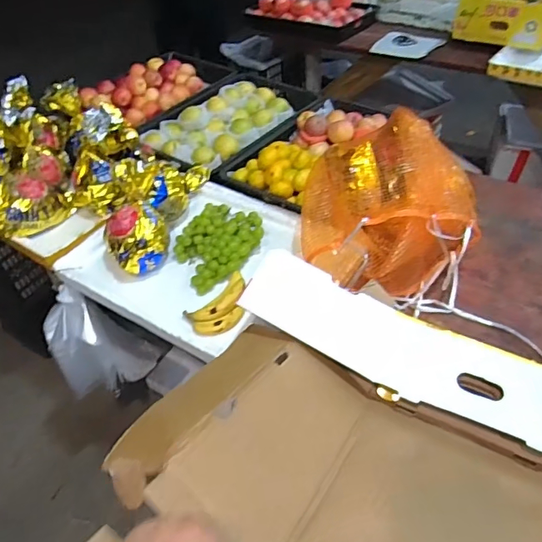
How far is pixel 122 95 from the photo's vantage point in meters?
1.640

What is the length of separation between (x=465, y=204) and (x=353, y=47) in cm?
138.3

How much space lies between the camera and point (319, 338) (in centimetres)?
85.1

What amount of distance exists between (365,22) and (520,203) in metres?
1.481

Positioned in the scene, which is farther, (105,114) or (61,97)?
(61,97)

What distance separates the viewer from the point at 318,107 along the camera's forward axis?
61.94 inches

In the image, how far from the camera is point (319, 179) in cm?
106.8

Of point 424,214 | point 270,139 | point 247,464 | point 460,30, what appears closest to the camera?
point 247,464

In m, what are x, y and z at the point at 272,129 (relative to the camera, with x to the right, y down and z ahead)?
(0.004, -0.448, 1.532)

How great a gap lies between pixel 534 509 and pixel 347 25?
2055mm

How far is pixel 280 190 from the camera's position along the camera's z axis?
48.19 inches

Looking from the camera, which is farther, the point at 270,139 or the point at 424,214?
the point at 270,139

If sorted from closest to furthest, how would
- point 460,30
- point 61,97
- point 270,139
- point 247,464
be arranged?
point 247,464
point 61,97
point 270,139
point 460,30

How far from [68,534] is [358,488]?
1.238 meters

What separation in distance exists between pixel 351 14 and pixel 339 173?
1.528 m

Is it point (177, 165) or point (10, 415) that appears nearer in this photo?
point (177, 165)

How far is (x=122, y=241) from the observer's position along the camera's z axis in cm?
104.7

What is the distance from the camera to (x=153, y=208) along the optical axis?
1.116 m

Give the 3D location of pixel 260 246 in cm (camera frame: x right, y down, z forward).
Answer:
(-2.5, -5.9, 116.5)

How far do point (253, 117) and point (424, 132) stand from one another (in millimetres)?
697

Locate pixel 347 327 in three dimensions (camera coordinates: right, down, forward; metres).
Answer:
(0.136, 0.100, 0.863)

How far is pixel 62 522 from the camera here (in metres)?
1.496

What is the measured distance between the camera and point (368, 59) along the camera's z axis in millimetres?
2236
